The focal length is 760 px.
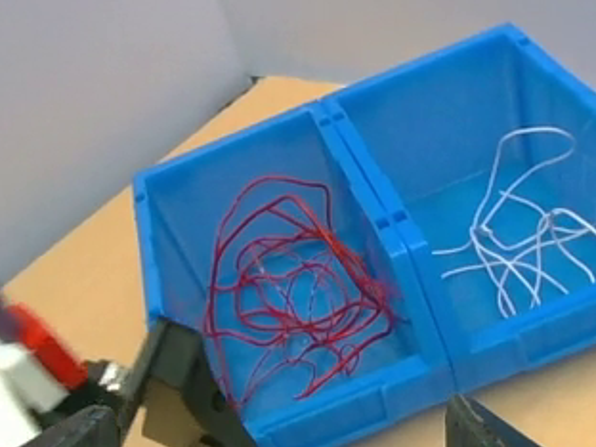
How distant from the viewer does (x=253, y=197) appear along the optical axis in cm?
58.5

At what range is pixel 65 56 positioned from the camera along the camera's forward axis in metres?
0.783

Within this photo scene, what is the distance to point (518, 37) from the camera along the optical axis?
21.82 inches

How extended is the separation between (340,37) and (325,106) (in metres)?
0.263

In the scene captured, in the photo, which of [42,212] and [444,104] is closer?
[444,104]

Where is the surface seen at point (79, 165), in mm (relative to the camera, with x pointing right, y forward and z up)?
(-232, 816, 60)

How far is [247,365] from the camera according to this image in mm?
528

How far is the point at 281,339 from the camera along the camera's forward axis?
1.763ft

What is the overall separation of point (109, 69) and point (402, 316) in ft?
1.640

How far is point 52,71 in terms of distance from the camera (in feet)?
2.547

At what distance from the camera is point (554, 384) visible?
442 millimetres

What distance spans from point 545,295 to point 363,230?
128mm

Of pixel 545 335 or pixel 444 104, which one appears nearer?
pixel 545 335

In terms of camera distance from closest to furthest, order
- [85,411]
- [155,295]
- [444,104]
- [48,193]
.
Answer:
[85,411], [155,295], [444,104], [48,193]

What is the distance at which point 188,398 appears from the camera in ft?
0.835

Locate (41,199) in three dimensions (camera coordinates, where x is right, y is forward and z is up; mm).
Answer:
(-266, 793, 23)

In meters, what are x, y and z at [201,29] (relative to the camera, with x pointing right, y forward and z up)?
(-0.109, 0.891, 0.217)

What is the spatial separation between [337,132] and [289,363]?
0.530ft

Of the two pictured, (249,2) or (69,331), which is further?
(249,2)

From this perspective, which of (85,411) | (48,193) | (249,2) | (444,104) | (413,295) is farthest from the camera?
(249,2)

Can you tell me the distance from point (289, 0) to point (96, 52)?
0.677ft

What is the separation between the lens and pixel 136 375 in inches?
9.39

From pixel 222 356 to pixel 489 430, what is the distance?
1.376ft
